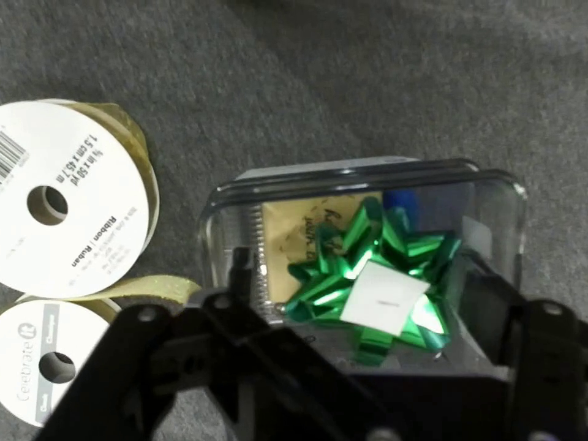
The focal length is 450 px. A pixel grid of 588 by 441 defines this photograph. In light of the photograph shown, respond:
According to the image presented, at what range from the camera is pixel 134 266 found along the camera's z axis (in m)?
0.246

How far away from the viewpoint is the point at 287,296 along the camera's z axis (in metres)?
0.196

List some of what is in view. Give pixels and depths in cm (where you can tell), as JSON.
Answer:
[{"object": "tan spiral-bound notepad", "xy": [282, 251], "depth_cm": 18.8}, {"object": "green foil gift bow", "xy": [350, 279]}]

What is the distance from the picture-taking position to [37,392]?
0.249m

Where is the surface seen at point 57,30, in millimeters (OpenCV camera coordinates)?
(-113, -91, 211)

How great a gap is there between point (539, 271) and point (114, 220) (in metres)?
0.230

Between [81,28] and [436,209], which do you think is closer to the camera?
[436,209]

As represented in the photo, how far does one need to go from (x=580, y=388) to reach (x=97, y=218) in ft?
0.658

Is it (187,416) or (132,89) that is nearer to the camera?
(132,89)

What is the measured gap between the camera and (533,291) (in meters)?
0.261

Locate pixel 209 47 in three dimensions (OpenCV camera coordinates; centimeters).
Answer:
(-4.1, -8.4, 21.6)

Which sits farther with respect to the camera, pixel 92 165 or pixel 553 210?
pixel 553 210

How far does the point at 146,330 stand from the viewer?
104 millimetres

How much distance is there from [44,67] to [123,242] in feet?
0.307

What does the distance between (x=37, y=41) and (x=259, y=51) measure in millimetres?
107

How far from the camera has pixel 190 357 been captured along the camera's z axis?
11.2cm

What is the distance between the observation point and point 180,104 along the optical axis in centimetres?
22.3

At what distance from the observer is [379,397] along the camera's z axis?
3.34 inches
